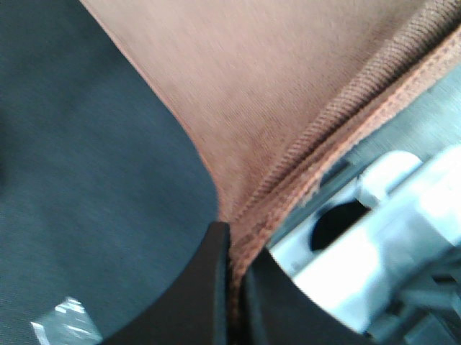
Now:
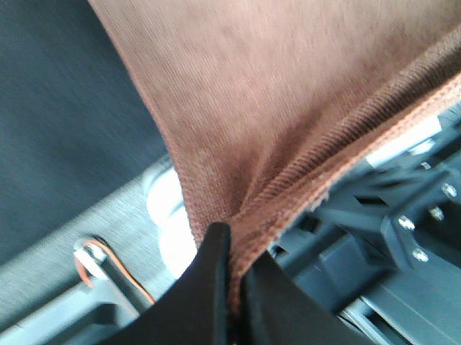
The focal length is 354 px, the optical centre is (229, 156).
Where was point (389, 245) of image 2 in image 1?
out of view
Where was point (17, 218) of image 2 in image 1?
hidden
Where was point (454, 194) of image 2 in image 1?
out of view
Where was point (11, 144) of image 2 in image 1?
[152, 253]
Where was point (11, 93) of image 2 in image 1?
[151, 218]
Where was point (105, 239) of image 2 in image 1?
hidden
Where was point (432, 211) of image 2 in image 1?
out of view
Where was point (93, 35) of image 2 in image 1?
[200, 172]
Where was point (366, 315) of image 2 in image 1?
out of view
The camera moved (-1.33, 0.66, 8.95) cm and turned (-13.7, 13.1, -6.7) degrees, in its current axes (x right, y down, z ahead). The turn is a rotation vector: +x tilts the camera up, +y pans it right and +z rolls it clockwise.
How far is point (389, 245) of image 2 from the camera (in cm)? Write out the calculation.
In image 1: out of view, so can't triangulate
Depth ≈ 31.3 cm
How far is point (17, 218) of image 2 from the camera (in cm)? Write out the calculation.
In image 1: hidden, so can't triangulate
Depth ≈ 24.5 cm
